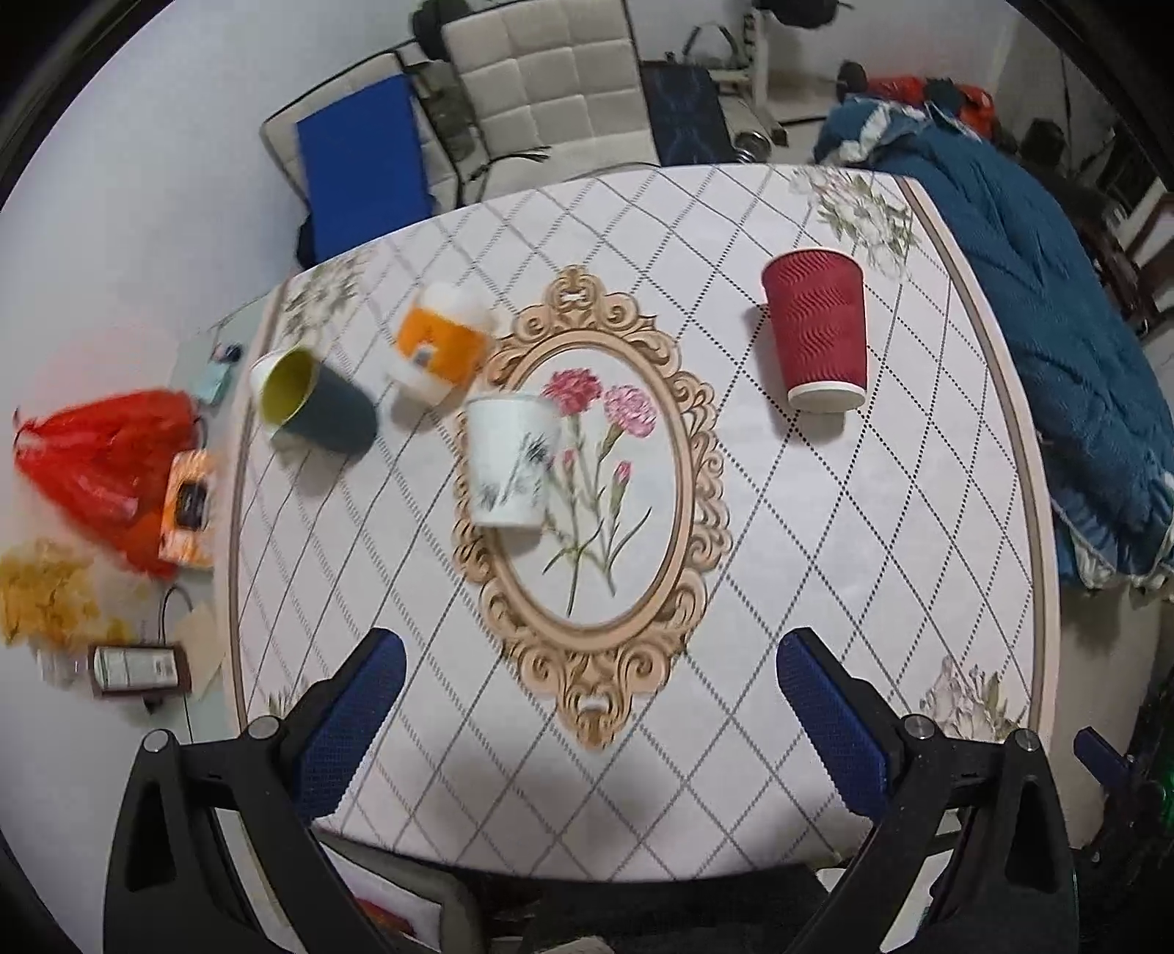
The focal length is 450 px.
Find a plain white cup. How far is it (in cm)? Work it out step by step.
Pixel: (515, 432)
Edge pixels: (513, 392), (513, 527)
Apparent size = 527 - 392 = 135 px
True size ≈ 9.2 cm
Depth = focal length · true size / apparent size = 450 · 9.2 / 135 = 30.7 cm
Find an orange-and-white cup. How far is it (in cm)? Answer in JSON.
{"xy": [438, 349], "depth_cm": 33.1}
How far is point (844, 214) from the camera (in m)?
0.377
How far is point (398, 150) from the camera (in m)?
0.695
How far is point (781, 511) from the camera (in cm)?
32.4
